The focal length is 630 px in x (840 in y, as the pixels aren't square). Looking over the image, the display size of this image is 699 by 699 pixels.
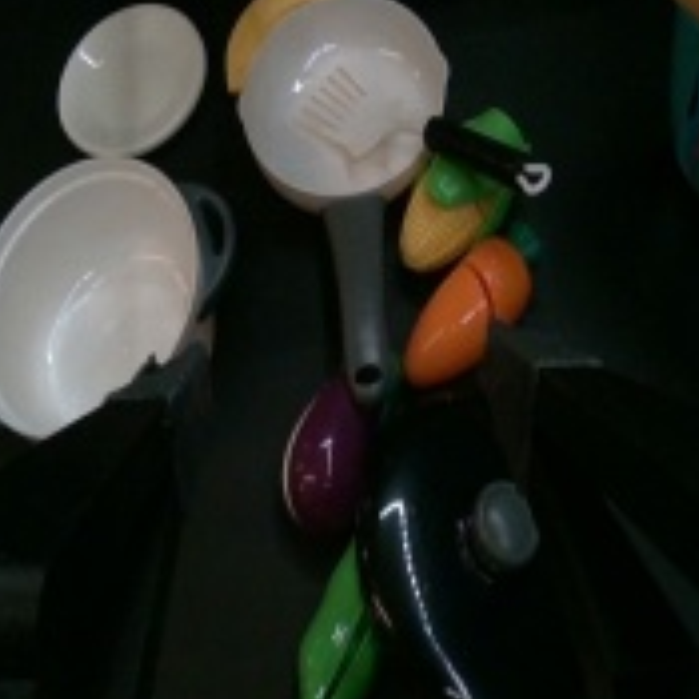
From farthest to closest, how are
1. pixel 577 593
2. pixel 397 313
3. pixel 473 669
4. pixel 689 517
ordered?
pixel 397 313, pixel 473 669, pixel 577 593, pixel 689 517

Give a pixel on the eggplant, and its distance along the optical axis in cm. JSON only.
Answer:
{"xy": [329, 453], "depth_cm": 28.9}

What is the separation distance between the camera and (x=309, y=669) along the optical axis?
0.857ft

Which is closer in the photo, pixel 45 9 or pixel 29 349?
pixel 29 349

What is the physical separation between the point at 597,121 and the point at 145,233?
27.4cm

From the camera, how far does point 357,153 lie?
359mm

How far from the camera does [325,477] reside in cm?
28.7

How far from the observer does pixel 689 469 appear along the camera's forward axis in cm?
8.4

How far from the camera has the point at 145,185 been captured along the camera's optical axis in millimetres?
322

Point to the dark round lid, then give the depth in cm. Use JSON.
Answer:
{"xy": [469, 589], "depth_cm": 25.6}

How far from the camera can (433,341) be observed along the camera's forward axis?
0.307 meters

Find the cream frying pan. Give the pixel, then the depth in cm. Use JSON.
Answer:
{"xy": [341, 97], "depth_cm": 37.5}

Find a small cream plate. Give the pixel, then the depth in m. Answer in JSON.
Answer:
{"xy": [133, 69], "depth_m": 0.416}

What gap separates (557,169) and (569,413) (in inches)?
11.35

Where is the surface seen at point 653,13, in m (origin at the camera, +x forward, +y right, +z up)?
(0.409, 0.200, 0.166)

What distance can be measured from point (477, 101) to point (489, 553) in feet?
0.743

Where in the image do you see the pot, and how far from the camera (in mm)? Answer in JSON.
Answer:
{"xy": [77, 289], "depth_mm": 347}

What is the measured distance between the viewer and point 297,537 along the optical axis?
0.307 meters

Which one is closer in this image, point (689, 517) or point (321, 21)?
point (689, 517)

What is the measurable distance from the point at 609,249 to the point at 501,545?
161mm

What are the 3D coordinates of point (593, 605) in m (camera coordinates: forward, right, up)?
(0.111, 0.041, -0.033)

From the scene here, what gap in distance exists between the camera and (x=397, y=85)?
14.79 inches
